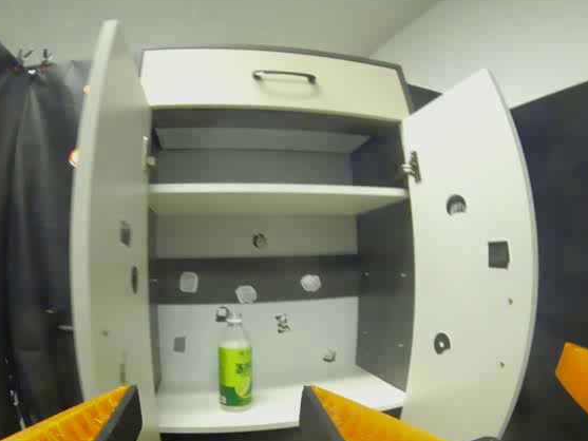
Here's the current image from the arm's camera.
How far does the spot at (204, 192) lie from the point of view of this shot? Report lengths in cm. 52.2 cm
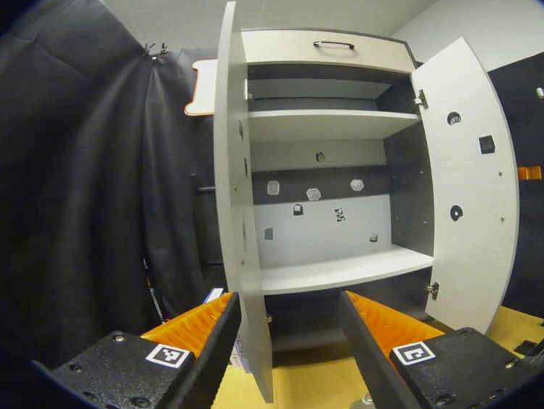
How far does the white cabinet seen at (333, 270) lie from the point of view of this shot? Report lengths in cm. 57.0 cm
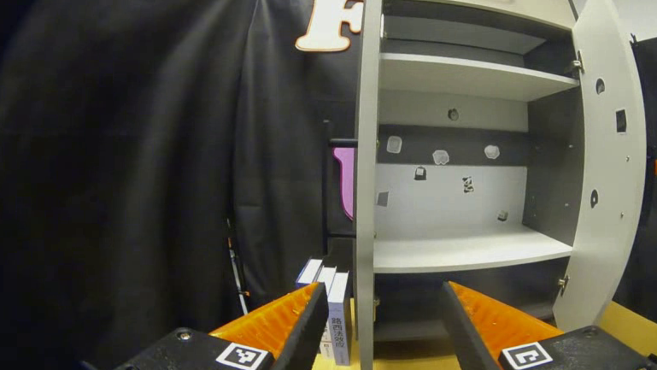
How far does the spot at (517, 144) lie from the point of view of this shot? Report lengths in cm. 63.6 cm
